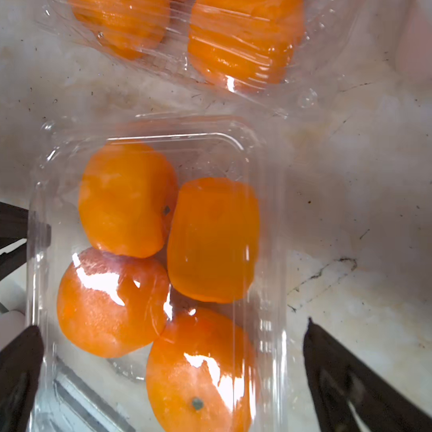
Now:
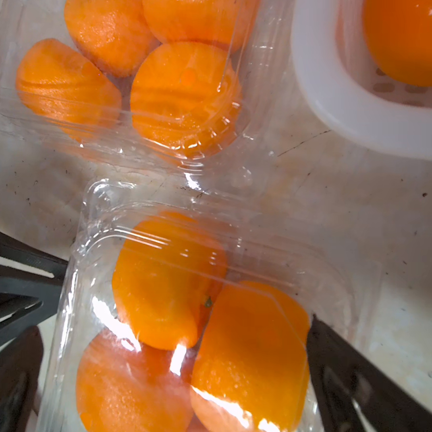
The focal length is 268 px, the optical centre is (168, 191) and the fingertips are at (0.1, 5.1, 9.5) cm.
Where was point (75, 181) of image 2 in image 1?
[102, 103]
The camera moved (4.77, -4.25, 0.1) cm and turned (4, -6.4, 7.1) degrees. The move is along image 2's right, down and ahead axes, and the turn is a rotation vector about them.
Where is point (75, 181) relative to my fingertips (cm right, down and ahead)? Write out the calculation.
Match in image 1: (102, 103)
Lens distortion: small
Corrected for the turn = (102, 103) rotated by (-4, 6.4, -7.1) degrees = (125, 132)
Parallax in x = 125 - 75 = 50 px
Pixels from centre = 125 - 168 = -43 px
Depth = (focal length * move right - pixels from centre * move ahead) / parallax = (268 * 4.77 - (-43) * 0.1) / 50 = (1278.36 - (-4.3)) / 50 = 1282.66 / 50 = 25.7 cm
Right of the camera = (x - centre x) * depth / focal length = (75 - 168) * 25.7 / 268 = -8.9 cm
Down from the camera = (y - centre y) * depth / focal length = (181 - 191) * 25.7 / 268 = -1.0 cm
Offset = (right, down, depth) - fingertips = (-8.9, -1.0, 25.7) - (0.1, 5.1, 9.5) = (-9.0, -6.1, 16.2) cm
Is that point where the fingertips would close? no
